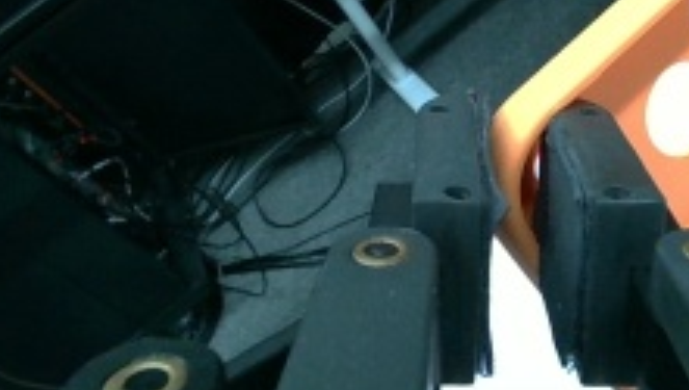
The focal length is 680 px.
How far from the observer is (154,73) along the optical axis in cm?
165.1

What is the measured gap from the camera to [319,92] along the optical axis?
189.9 cm

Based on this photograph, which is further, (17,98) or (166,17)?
(17,98)

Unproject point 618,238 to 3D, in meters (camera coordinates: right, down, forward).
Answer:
(0.032, 0.005, 0.076)

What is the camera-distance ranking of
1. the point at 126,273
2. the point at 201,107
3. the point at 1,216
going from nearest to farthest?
1. the point at 1,216
2. the point at 126,273
3. the point at 201,107

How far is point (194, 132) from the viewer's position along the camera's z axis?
176.9 cm

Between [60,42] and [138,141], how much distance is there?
0.976ft

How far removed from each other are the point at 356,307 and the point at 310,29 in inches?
71.46

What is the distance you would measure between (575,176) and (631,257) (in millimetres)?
13

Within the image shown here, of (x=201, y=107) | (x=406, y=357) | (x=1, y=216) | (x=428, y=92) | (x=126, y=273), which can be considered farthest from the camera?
(x=201, y=107)

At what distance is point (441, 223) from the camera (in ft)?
0.272

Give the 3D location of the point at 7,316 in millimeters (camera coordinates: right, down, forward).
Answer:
(-595, 216, 1361)

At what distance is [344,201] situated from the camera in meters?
1.537

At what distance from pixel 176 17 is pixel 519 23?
2.544 ft

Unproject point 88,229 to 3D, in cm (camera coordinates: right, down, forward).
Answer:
(-46.8, 6.1, 137.7)

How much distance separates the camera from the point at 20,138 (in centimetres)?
163.5

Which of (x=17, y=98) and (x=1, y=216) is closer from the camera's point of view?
(x=1, y=216)

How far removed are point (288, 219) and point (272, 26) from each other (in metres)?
0.521

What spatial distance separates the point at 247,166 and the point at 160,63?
361 mm

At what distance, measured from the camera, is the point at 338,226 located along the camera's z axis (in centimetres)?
149.8

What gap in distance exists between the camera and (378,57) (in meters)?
1.616

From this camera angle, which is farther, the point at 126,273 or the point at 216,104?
the point at 216,104

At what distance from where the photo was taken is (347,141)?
1679mm
